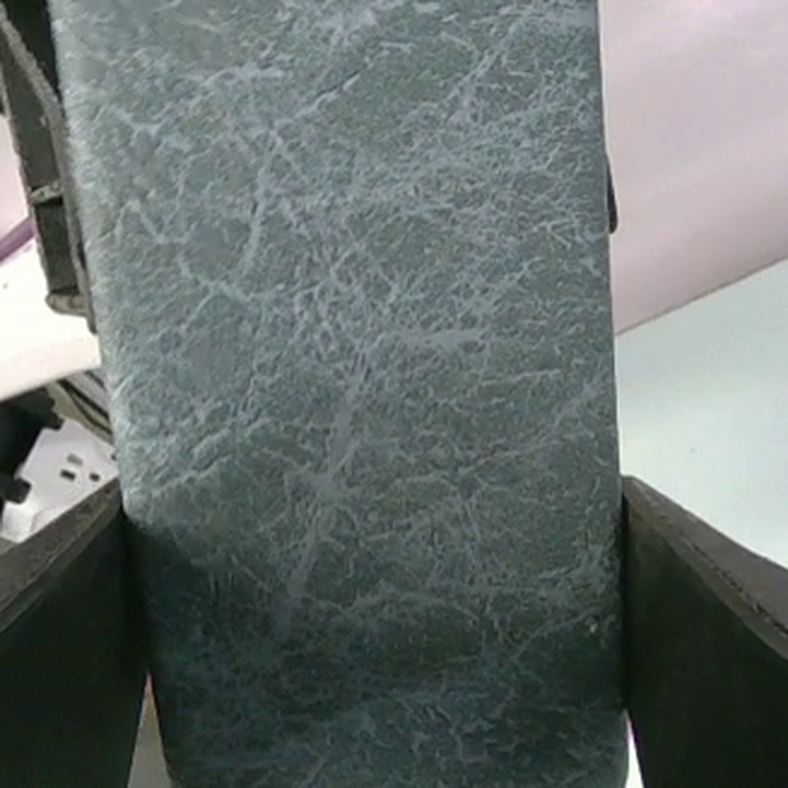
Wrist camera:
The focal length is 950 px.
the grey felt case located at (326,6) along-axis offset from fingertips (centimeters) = 2.4
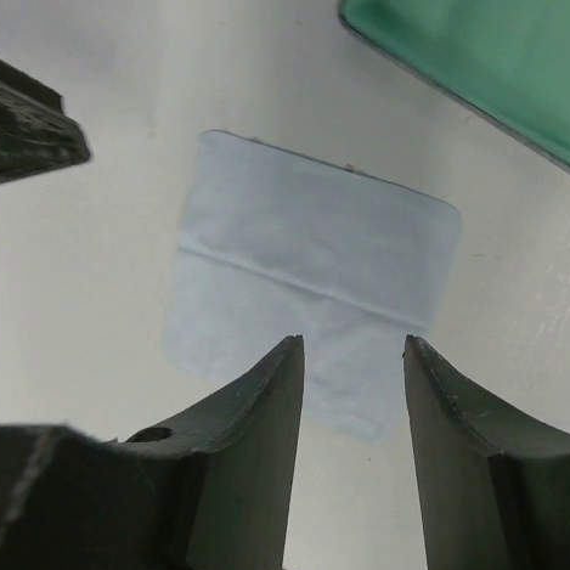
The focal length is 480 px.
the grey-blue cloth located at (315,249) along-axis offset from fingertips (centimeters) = 8.9
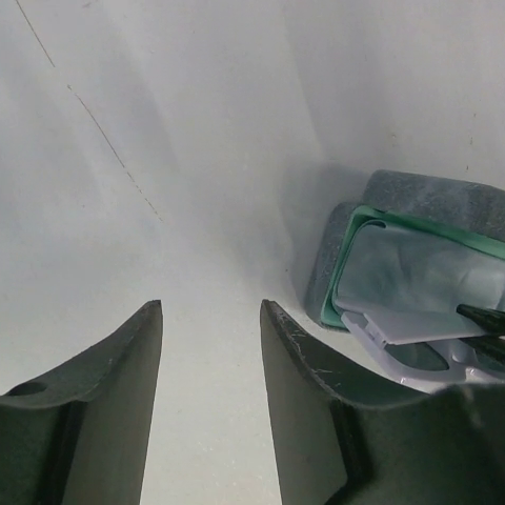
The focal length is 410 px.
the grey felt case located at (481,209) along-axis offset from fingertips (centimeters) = 1.8
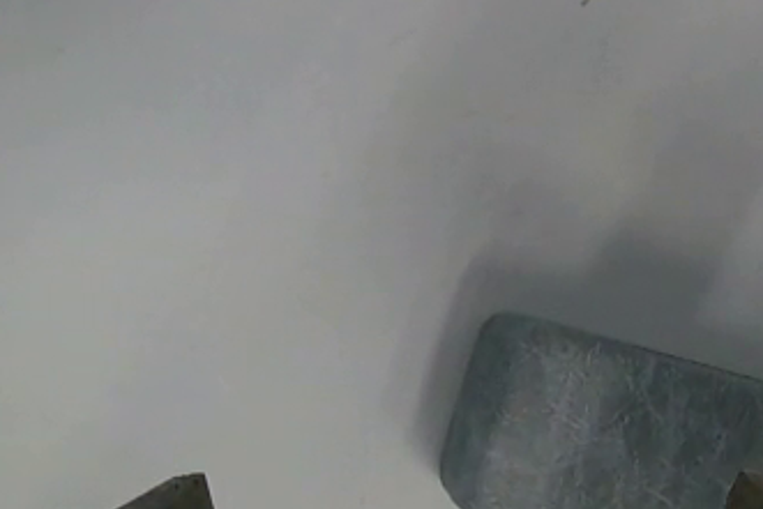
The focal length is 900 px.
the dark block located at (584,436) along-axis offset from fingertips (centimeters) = 8.7
